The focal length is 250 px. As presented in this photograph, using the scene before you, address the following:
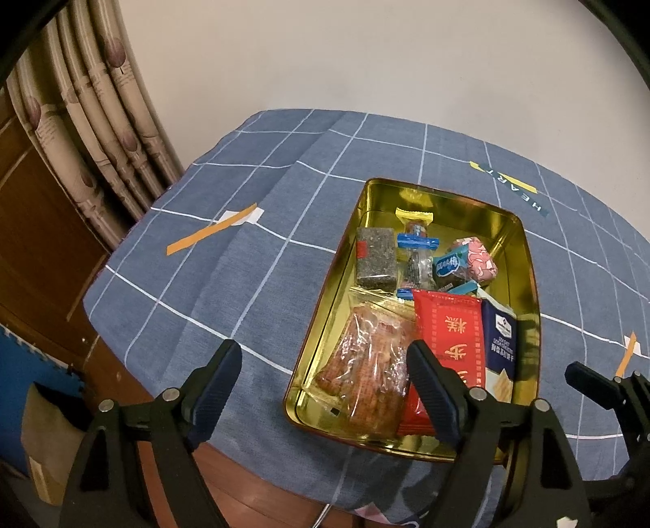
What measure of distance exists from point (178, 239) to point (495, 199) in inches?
17.60

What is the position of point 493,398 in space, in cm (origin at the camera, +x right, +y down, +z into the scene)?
(5.9, 4.2, 6.4)

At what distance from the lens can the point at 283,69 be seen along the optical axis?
414 millimetres

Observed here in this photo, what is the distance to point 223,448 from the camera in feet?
0.53

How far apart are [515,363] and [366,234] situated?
0.604 feet

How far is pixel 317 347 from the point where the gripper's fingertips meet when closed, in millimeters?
67

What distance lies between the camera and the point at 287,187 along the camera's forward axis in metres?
0.31

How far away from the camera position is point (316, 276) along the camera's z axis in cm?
24.3

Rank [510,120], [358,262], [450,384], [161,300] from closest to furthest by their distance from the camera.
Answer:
[450,384] → [358,262] → [161,300] → [510,120]

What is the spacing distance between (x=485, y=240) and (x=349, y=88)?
411mm

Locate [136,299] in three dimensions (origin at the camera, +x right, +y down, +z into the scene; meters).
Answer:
(-0.233, 0.030, 0.247)

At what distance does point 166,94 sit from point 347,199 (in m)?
0.78

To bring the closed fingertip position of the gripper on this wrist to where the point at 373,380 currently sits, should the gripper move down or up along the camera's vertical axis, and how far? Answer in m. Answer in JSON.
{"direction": "down", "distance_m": 0.033}

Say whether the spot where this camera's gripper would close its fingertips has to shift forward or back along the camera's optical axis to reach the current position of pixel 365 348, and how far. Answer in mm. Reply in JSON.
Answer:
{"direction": "forward", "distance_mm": 36}

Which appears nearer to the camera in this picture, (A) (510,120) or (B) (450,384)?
(B) (450,384)

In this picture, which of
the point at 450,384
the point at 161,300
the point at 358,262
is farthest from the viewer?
the point at 161,300

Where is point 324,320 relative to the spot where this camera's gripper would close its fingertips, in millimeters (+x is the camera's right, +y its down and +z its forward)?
(0, 1, 68)

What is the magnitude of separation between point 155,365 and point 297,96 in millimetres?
582

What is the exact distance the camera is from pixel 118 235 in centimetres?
68.6

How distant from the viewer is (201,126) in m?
0.62

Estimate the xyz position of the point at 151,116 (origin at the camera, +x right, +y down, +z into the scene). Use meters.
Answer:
(-0.641, -0.592, 0.616)

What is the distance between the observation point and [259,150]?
0.39m

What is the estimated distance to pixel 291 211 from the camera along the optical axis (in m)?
0.29

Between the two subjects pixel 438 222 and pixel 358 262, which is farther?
pixel 438 222

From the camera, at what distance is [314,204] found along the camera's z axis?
299 millimetres

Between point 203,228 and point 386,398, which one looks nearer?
point 386,398

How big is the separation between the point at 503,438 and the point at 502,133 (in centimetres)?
53.4
